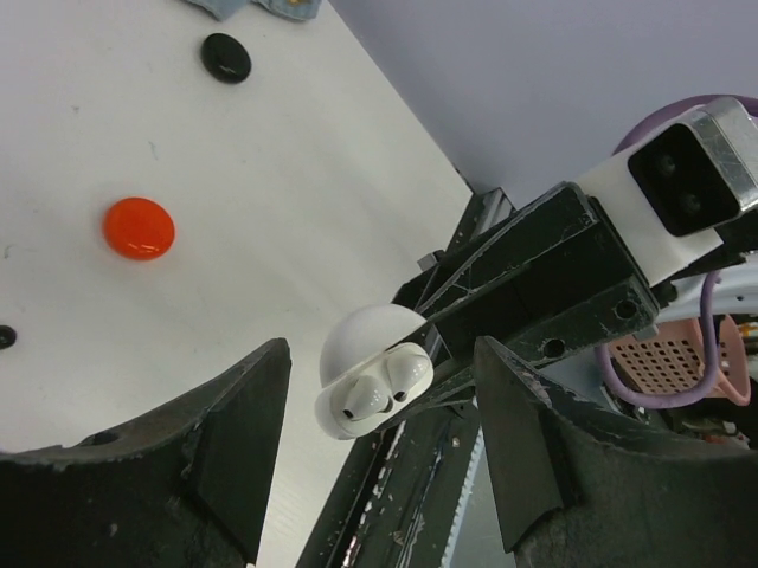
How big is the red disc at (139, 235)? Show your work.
Actual span: about 4.7 cm
Edges: (139, 198), (139, 259)
Span in the image = 259 - 198 = 61 px
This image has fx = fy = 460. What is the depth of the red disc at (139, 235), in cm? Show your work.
Depth = focal length * actual span / span in the image = 460 * 4.7 / 61 = 35.4 cm
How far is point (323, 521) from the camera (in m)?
0.397
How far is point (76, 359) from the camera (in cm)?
30.5
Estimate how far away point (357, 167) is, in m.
0.554
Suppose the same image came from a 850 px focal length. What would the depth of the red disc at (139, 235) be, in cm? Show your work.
Depth = focal length * actual span / span in the image = 850 * 4.7 / 61 = 65.5 cm
